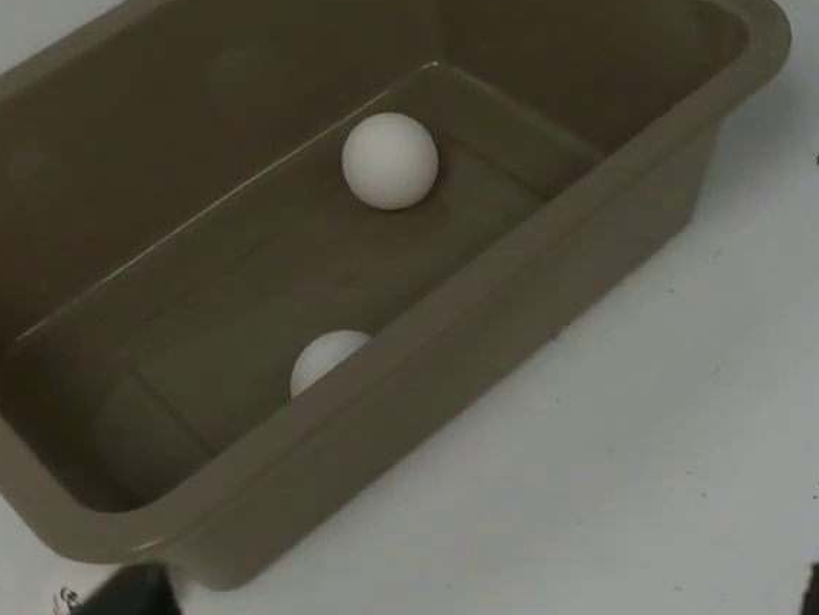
Before the grasp: does the table tennis ball at (387, 159) fit within a 0.02 m grip aperture?
Answer:
Nope
How far from the camera would you say the table tennis ball at (387, 159) is? A rough figure will do. Answer in a sentence.
Answer:
By my estimate, the table tennis ball at (387, 159) is 0.54 m from the camera.
